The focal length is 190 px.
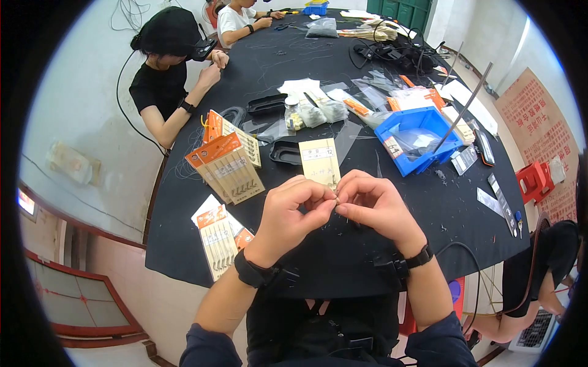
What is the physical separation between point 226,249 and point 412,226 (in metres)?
0.317

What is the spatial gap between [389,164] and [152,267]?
23.37 inches

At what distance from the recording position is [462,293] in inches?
19.19

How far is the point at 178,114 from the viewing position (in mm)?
424

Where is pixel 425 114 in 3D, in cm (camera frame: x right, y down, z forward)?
(29.1, -19.7, 35.6)

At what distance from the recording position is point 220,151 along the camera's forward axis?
275 millimetres

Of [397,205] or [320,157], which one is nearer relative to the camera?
[397,205]

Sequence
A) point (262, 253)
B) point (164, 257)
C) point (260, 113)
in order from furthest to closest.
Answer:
point (260, 113) → point (164, 257) → point (262, 253)

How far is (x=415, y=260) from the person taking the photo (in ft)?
0.750

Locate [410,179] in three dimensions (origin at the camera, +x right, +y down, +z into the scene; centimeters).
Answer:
(22.8, -3.4, 36.2)

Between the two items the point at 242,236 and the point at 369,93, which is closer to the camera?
the point at 242,236

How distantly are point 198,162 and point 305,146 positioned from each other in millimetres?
196

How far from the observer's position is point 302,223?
22.8 centimetres

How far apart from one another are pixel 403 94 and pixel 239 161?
0.512 meters

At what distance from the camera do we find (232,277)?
0.247 meters

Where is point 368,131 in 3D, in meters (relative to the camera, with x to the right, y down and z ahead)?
(0.153, -0.154, 0.415)

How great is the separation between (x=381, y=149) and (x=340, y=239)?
224mm

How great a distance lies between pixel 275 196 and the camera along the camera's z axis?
222mm

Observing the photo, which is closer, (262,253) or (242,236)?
(262,253)

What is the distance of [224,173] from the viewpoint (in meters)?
0.305

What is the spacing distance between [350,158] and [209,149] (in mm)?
278

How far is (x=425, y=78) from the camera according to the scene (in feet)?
1.702

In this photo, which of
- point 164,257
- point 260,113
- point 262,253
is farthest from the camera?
point 260,113
